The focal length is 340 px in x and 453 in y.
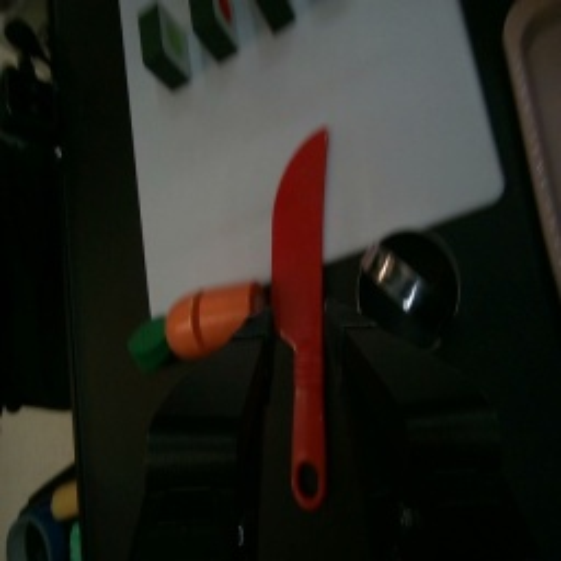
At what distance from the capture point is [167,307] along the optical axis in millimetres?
277

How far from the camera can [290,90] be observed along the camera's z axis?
0.246 metres

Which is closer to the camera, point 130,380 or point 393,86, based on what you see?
point 393,86

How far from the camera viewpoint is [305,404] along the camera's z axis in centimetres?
22.1

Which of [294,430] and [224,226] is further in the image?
[224,226]

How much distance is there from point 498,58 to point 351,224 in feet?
0.360

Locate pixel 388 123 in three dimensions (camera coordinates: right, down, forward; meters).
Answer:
(0.068, -0.075, 0.218)

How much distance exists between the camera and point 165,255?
0.281 meters

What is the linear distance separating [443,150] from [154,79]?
0.239 metres

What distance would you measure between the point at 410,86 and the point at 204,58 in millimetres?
163

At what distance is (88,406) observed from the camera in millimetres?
307

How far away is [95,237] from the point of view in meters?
0.315

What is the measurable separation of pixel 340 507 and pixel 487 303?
12.8 centimetres

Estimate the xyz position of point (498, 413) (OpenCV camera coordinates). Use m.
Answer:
(0.119, 0.054, 0.186)

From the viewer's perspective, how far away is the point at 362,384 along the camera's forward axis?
0.099 meters

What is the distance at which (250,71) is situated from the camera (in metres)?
0.259

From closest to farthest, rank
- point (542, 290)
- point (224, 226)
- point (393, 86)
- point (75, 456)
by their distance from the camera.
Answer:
1. point (542, 290)
2. point (393, 86)
3. point (224, 226)
4. point (75, 456)

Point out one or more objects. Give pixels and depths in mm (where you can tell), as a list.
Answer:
- sushi [167,44]: 260 mm
- orange toy food [215,321]: 233 mm
- metal cutter [410,275]
